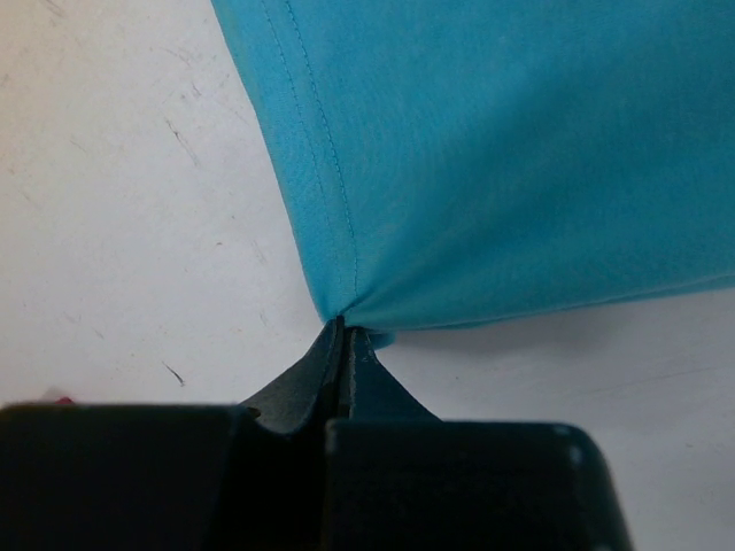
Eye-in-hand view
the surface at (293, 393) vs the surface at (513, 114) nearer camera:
surface at (293, 393)
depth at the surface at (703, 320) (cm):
12
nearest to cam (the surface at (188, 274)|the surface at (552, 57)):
surface at (552, 57)
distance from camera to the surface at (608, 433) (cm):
14
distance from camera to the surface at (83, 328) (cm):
20
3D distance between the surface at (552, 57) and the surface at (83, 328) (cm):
21
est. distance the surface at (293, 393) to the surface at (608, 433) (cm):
11
